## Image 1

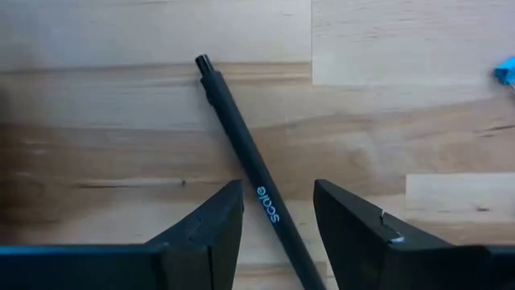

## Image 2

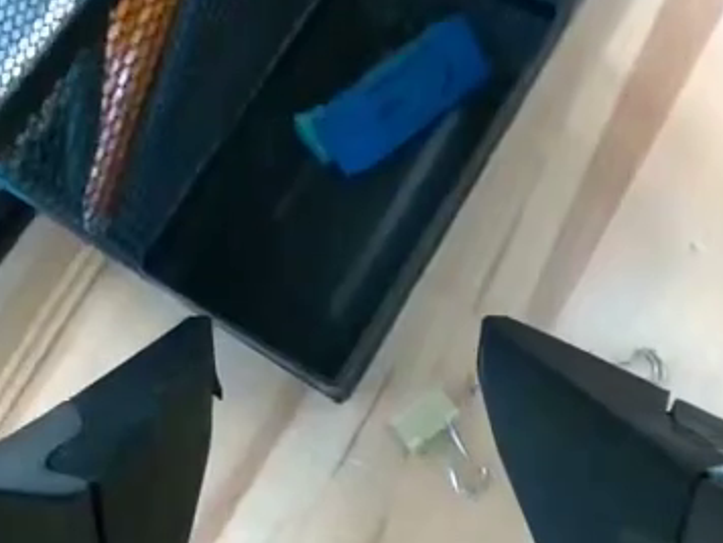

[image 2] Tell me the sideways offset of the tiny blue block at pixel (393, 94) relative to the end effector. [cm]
Right: 1.5 centimetres.
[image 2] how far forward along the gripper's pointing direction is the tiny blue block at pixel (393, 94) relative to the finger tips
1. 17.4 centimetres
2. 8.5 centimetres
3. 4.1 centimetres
2
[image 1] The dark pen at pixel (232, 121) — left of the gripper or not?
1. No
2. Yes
2
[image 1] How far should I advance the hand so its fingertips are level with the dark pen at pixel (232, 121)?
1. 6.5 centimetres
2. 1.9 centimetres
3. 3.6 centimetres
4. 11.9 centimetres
2
